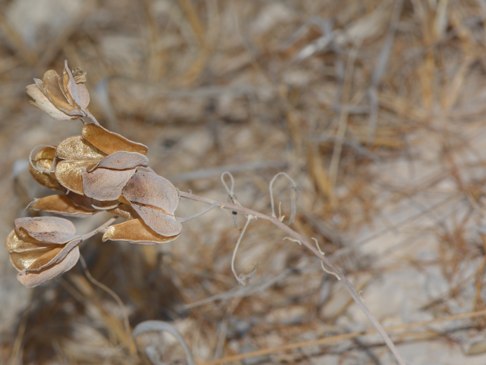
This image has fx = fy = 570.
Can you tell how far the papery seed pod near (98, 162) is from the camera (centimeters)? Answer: About 9.2 cm.
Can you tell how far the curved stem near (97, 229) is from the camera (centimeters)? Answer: About 9.6 cm.
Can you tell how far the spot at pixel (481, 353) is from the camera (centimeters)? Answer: About 13.3 cm.
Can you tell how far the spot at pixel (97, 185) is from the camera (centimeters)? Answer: About 9.1 cm.
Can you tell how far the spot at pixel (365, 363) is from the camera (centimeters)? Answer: About 14.3 cm.
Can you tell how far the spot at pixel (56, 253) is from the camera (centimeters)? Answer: About 9.6 cm.
